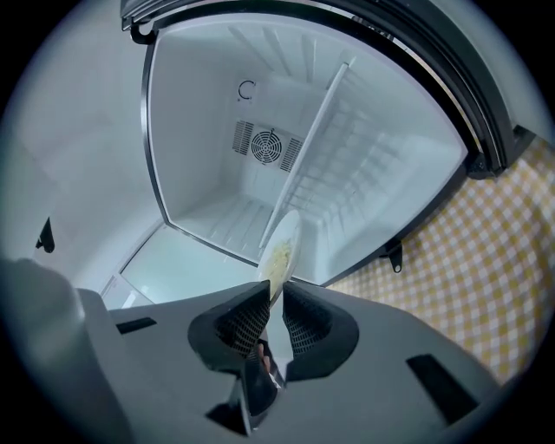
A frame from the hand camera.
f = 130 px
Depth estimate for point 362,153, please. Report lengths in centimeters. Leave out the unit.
26.7
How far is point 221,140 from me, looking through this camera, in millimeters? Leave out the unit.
320
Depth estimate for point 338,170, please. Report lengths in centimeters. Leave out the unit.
31.4
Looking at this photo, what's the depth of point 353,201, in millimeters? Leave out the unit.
291
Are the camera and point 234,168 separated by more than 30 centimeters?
Yep
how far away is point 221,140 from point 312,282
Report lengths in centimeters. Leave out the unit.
44.9
